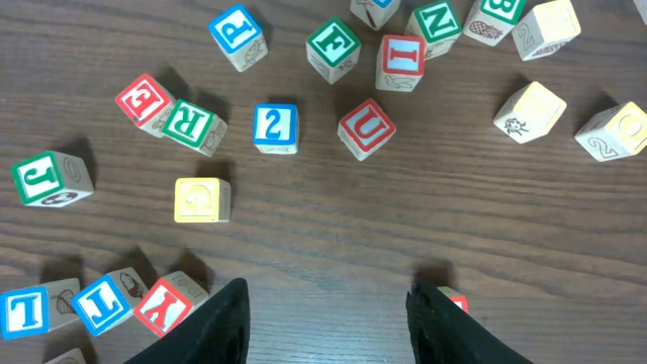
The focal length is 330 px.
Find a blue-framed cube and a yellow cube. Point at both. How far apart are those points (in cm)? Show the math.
Blue-framed cube: pixel (23, 302), depth: about 21.3 cm
Yellow cube: pixel (203, 193), depth: about 22.3 cm
Gap in the image plane: about 13.5 cm
Depth gap = 22.3 - 21.3 = 1.0 cm
Total distance = sqrt(gap in the image plane^2 + depth gap^2) = sqrt(13.5^2 + 1.0^2) = 13.5 cm
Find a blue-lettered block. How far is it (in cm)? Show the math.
Location: (275, 129)
Edge pixels: (253, 128), (297, 128)
Size in the image = 297 - 253 = 44 px
Real size: about 3.1 cm
Distance from the camera = focal length * real size / size in the image = 330 * 3.1 / 44 = 23.2 cm
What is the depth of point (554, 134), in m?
0.263
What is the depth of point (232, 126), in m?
0.260
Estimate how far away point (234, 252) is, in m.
0.249
